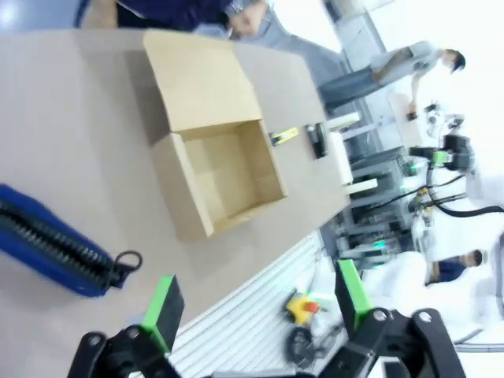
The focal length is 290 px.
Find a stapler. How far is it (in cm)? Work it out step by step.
Location: (316, 130)
Edge pixels: (314, 125), (324, 156)
Size in pixels = √((324 - 314)² + (156 - 125)²) = 33 px
Actual size ≈ 11.0 cm
Depth = focal length × actual size / size in pixels = 290 × 11.0 / 33 = 96.7 cm
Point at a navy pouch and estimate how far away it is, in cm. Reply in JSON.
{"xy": [35, 238], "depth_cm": 25.4}
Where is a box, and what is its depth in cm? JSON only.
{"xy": [216, 165], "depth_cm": 60.6}
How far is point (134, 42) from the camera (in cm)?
49.4
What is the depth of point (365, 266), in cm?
204.5
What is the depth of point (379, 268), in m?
0.882
